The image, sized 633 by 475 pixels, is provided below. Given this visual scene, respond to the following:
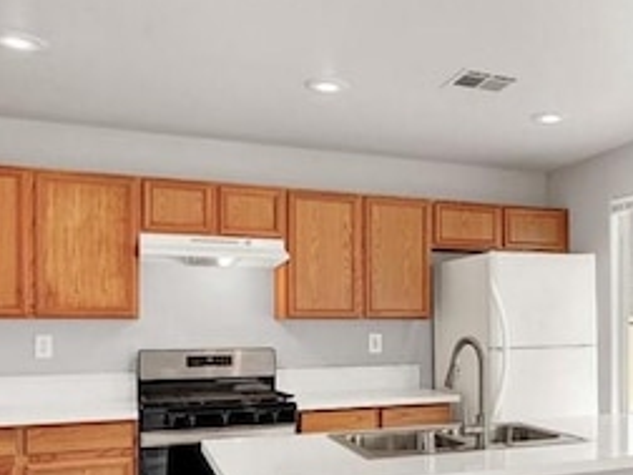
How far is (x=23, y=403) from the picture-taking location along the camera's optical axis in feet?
14.4

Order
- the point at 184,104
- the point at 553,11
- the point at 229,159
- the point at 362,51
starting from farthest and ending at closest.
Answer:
the point at 229,159, the point at 184,104, the point at 362,51, the point at 553,11

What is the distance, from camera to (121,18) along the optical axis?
3028 mm

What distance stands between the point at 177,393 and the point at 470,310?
1.73m

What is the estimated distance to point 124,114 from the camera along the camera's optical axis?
14.2ft

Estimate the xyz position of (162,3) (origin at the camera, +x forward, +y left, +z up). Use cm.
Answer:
(287, 49, 78)

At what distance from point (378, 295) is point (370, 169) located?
847 millimetres

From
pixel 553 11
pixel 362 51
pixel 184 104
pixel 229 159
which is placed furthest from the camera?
pixel 229 159

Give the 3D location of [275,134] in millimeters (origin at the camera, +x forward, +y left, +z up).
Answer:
(4599, 197, 570)

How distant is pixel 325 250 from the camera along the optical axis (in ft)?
15.3

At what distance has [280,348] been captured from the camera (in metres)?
4.77

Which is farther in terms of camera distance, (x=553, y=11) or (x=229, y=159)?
(x=229, y=159)

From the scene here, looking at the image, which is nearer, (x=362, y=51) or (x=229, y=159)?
(x=362, y=51)

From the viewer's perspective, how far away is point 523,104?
3744 mm

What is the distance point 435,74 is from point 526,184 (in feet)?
7.13

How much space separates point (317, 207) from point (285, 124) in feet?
1.78

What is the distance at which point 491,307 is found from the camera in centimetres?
425

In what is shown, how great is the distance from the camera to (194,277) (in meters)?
4.70

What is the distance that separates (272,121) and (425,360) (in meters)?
1.83

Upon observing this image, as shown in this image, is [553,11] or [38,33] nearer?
[553,11]

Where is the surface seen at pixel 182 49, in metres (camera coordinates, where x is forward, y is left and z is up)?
(3.29, 0.49, 0.72)

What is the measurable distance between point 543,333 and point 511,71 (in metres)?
1.68

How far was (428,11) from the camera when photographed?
2.76 meters
